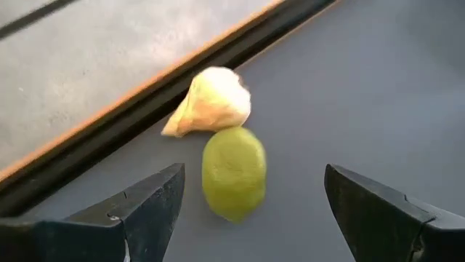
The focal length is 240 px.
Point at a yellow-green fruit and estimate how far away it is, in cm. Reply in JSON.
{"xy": [235, 157], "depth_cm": 13.7}
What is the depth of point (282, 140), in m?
0.180
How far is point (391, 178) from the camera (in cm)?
17.4
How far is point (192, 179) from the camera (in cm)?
17.0
